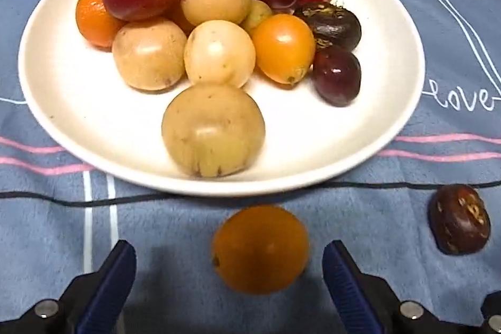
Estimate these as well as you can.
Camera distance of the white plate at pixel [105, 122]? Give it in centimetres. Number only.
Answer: 16.4
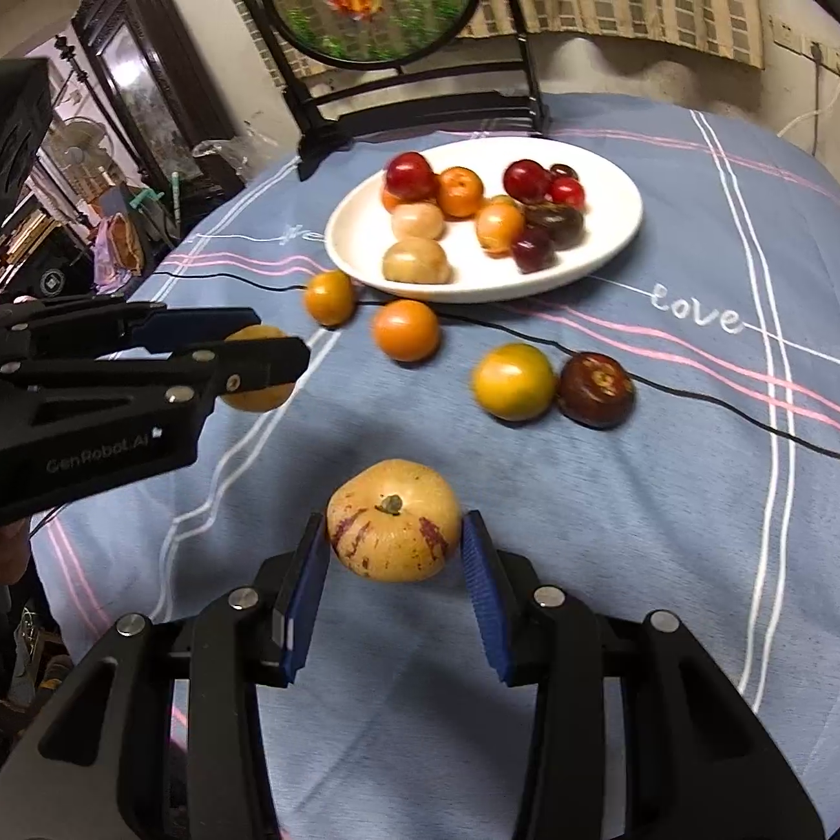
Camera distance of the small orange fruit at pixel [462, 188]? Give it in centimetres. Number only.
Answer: 27.4
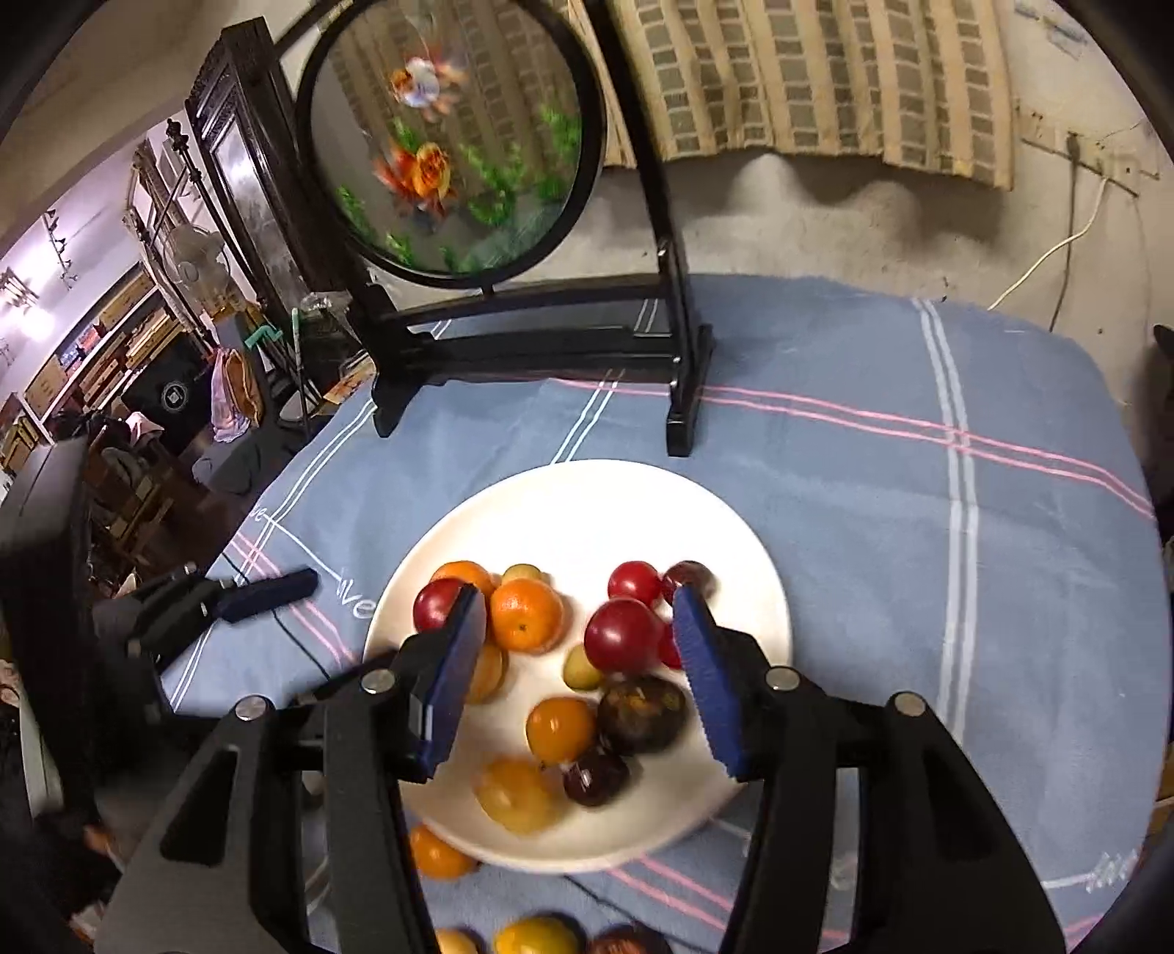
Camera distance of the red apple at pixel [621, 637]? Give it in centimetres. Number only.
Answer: 21.1
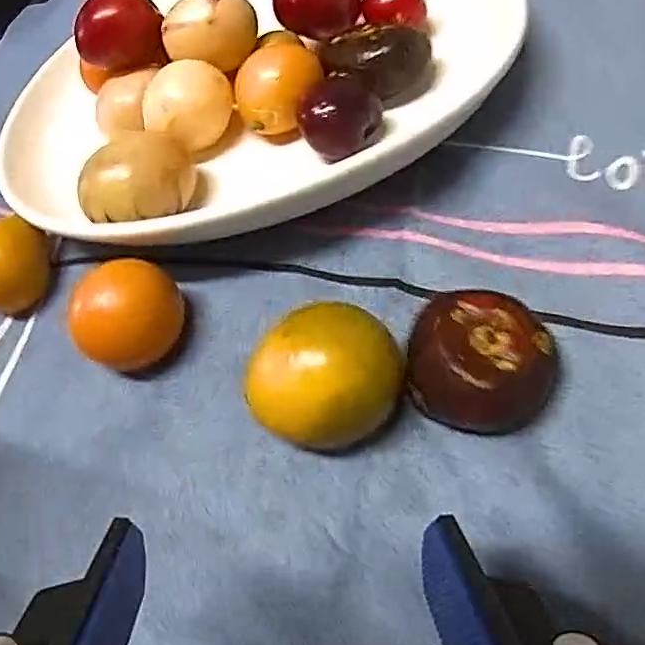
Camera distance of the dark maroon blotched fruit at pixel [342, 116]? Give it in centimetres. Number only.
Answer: 20.3
